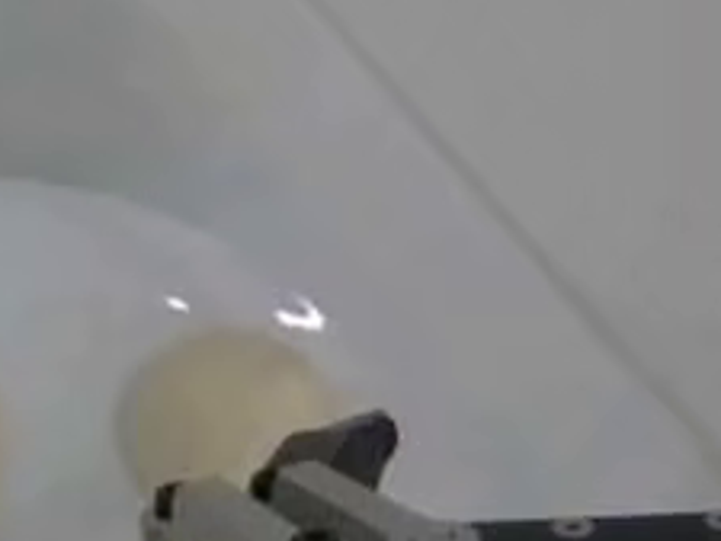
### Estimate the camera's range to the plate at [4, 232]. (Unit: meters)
Around 0.406 m.

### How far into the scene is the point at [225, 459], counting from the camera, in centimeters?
The camera is 41.9 cm from the point at [225, 459].

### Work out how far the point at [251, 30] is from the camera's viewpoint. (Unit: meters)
Close to 0.641 m.

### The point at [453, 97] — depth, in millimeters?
Close to 677 mm.

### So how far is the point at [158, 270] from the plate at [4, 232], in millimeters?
~64 mm

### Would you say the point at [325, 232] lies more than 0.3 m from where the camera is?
Yes.

